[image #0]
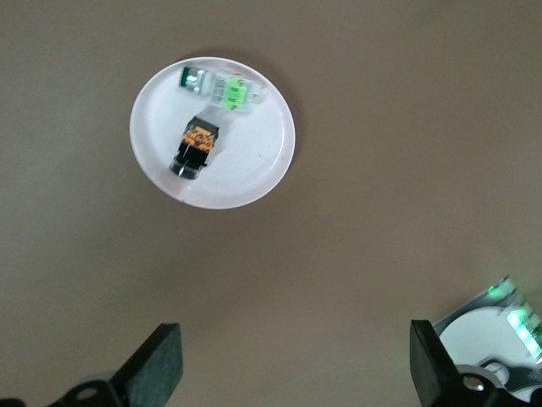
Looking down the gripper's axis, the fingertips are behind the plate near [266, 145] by 32.1cm.
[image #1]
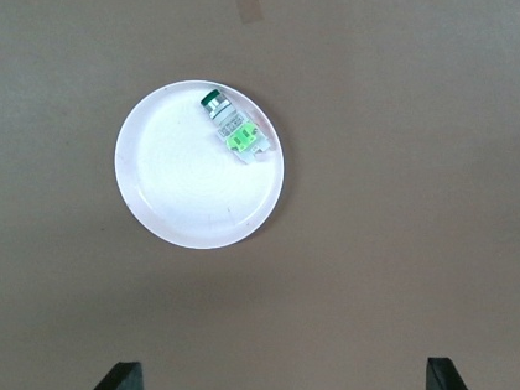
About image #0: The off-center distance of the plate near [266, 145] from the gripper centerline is 6.0cm to the left.
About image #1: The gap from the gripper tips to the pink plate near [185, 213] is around 41.1cm.
